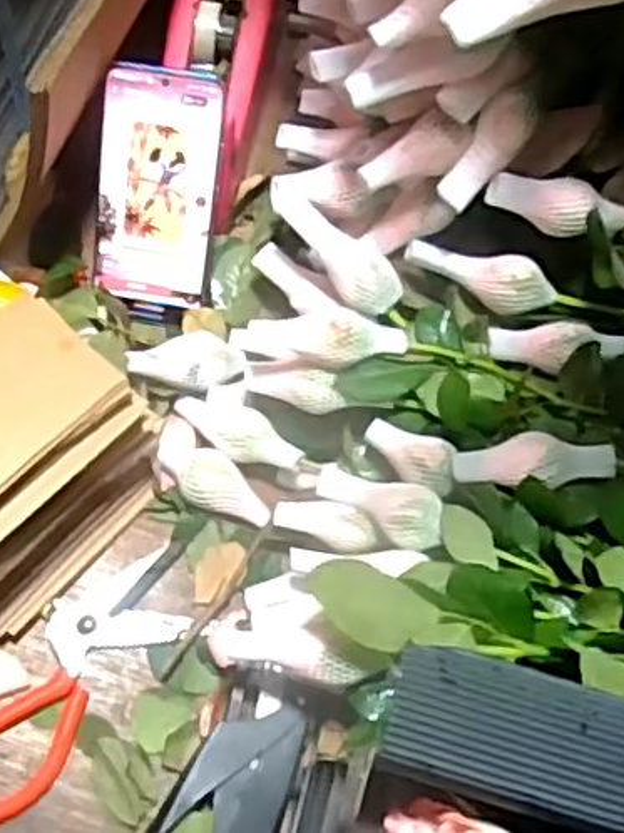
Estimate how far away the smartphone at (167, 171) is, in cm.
59.6
